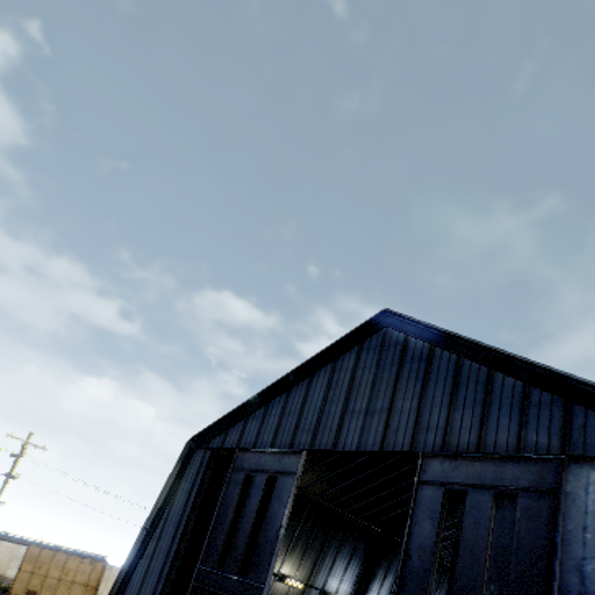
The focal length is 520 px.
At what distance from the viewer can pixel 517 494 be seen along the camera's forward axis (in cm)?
1442

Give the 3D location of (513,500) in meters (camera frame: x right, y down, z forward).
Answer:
(6.24, 6.02, 14.52)

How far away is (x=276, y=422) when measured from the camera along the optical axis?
23.9 meters

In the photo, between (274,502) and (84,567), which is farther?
(84,567)

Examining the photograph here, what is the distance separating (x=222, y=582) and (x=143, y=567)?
21.6 ft

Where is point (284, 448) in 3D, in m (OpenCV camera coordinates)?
(-0.56, 6.94, 22.50)

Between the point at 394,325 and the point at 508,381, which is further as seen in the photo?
the point at 394,325

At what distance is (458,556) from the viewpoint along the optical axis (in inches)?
569

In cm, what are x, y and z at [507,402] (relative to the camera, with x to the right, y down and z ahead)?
(673, 357, 1653)

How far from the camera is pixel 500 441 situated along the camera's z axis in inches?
625

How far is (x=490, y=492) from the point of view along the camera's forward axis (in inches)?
588

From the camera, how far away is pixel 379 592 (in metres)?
36.4

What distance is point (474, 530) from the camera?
575 inches

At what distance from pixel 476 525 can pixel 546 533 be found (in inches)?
78.3

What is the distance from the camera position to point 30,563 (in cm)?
3188

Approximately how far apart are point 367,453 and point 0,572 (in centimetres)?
3559

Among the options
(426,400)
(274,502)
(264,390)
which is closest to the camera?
(426,400)

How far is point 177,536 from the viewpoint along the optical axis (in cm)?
2407

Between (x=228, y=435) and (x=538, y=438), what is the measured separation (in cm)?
1540

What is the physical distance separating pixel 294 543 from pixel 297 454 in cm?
1378

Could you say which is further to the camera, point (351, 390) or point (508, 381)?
point (351, 390)

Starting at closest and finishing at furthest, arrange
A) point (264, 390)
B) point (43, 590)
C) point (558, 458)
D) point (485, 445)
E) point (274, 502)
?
point (558, 458), point (485, 445), point (274, 502), point (264, 390), point (43, 590)

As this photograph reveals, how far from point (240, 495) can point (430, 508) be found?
10.5 m
